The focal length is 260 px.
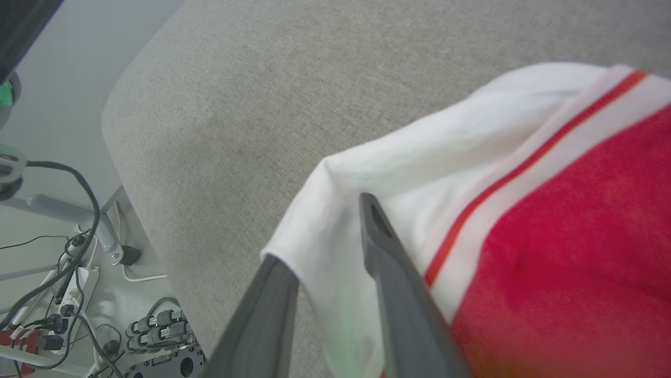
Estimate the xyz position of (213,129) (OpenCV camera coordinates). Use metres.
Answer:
(-0.097, -0.046, 0.206)

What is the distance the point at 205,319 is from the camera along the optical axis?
0.521ft

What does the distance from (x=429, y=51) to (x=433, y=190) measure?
0.095 metres

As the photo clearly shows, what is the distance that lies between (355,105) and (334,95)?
19mm

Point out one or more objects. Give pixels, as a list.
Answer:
- white sleeve (419,151)

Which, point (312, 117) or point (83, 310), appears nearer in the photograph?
point (312, 117)

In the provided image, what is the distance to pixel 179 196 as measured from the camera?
0.675 ft

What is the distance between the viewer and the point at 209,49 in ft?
0.845

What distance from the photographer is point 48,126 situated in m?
0.572

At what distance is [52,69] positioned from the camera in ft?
1.866

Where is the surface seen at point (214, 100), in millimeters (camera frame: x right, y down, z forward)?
(-103, -74, 219)

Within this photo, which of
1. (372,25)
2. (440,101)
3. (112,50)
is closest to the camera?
(440,101)

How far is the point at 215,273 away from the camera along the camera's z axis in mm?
166

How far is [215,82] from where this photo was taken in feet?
0.747

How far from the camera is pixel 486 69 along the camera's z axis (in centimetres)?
13.0

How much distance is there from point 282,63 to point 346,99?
0.242 ft

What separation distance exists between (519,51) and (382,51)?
0.075 m

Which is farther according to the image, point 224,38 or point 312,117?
point 224,38
